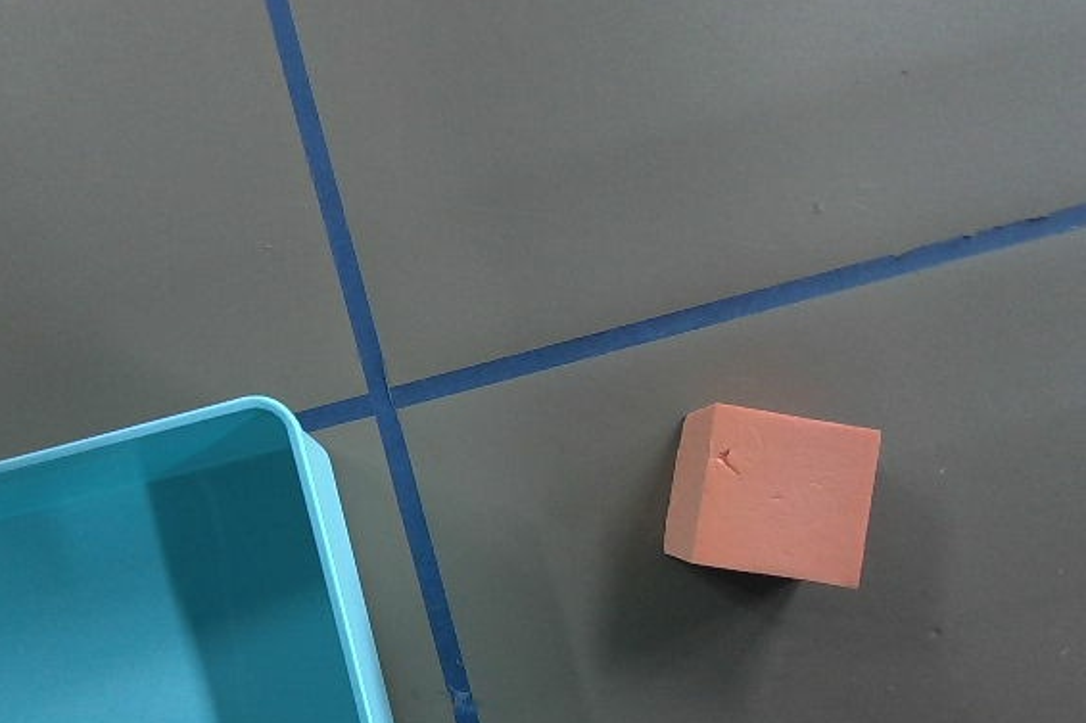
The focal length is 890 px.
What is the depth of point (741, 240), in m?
0.39
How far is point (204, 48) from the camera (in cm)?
39.5
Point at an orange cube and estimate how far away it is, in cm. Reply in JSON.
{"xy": [776, 495], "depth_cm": 33.3}
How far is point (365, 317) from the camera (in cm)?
39.3
